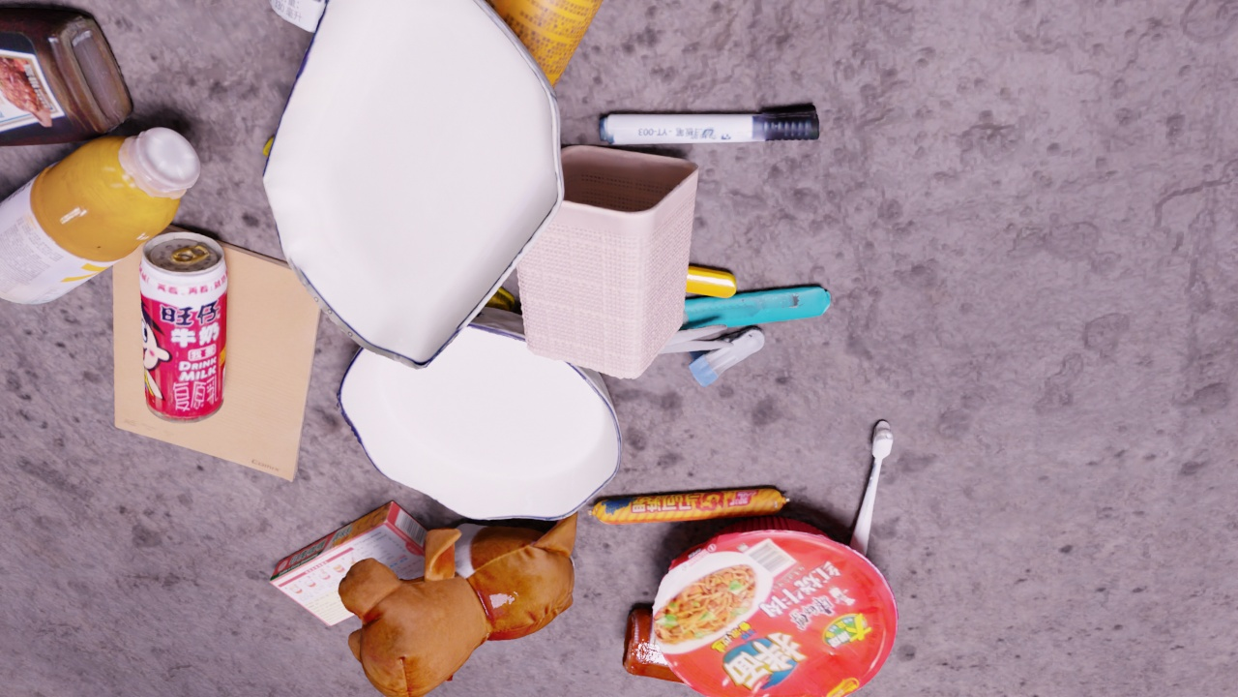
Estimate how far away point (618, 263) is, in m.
0.487
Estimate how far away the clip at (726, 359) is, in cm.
62.4
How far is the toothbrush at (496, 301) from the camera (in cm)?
59.1
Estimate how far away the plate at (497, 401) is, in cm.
64.8
